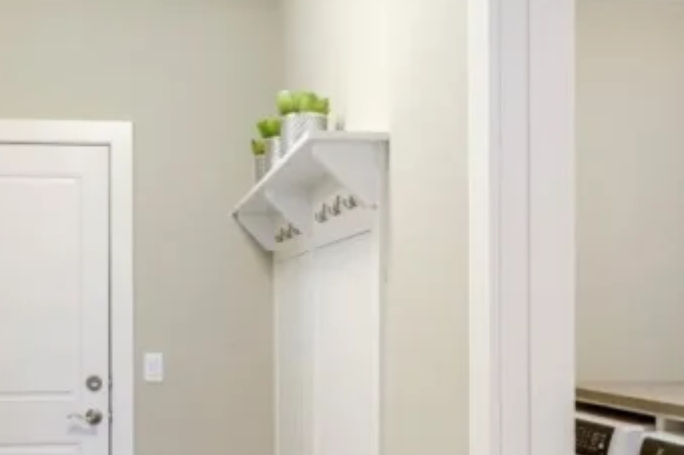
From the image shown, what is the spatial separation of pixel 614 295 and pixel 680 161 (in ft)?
2.02

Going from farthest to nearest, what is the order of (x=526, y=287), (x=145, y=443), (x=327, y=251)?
(x=145, y=443) → (x=327, y=251) → (x=526, y=287)

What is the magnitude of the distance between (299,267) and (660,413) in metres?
1.19

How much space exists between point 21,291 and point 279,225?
3.41 ft

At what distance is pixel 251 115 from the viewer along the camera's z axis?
3.42 metres

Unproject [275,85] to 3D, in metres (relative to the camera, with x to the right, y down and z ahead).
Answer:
(-0.28, -0.56, 3.45)

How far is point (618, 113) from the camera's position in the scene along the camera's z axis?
3.67m

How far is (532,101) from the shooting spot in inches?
54.0

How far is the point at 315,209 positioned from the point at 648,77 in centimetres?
182

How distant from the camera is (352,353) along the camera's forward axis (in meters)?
2.15

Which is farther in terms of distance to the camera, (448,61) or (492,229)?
(448,61)

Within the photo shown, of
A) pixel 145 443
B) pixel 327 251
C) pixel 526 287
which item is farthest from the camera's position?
pixel 145 443

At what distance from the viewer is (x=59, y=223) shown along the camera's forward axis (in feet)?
10.5

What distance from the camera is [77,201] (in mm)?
3216

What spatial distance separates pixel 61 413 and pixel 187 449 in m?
0.52

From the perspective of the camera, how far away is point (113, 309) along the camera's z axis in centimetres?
320

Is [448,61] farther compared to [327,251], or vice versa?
[327,251]

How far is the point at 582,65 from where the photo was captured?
3.64 metres

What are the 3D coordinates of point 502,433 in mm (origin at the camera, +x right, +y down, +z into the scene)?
(246, 324, 1322)

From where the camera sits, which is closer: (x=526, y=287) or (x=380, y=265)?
(x=526, y=287)

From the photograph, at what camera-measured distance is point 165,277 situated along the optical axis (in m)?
3.26

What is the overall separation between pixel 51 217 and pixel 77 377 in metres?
0.64

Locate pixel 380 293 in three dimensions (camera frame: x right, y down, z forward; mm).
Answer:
(82, 156, 1954)
